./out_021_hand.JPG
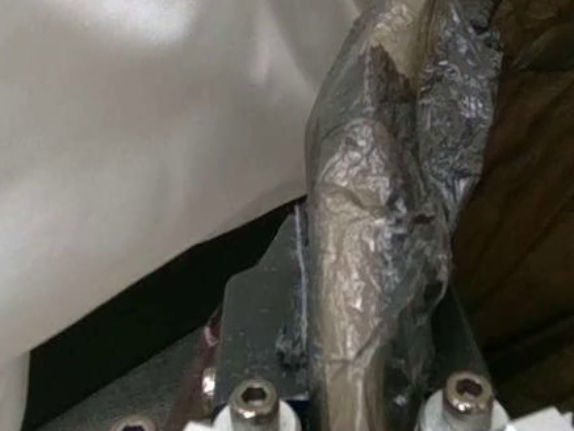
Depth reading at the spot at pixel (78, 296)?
21 cm
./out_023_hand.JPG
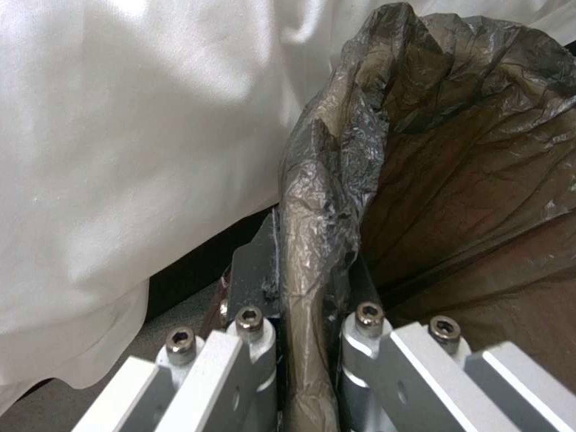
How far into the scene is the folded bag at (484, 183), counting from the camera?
20 cm
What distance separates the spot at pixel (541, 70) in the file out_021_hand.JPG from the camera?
19 cm
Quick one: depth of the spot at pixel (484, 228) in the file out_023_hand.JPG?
21 cm
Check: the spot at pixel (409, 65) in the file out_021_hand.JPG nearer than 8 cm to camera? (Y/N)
N
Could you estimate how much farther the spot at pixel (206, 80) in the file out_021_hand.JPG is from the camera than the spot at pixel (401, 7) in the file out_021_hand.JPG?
5 cm
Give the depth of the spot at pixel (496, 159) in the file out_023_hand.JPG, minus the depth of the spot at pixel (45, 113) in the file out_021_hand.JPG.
3 cm
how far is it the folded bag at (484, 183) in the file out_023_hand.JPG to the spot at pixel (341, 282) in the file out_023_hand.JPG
14 cm
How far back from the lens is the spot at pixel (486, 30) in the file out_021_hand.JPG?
14 cm
